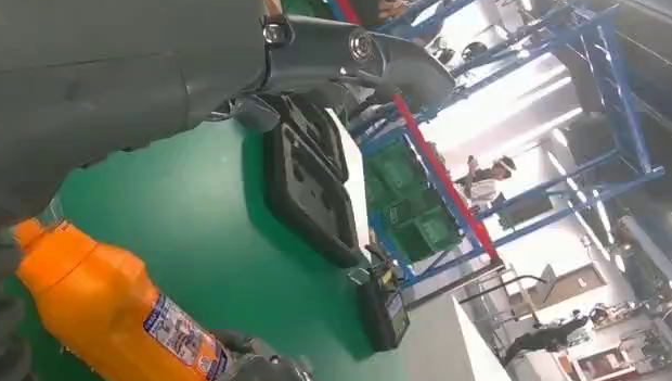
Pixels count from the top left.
How far does the camera sit from the spot at <57, 252> in cm? Just the number.
Answer:
29.6
What distance is the spot at <86, 334> from the camera at in cm? Just the number.
Answer:
29.8
Find the distance between the spot at <104, 332> and the camera. In cm, please. Just the number.
Answer:
30.2
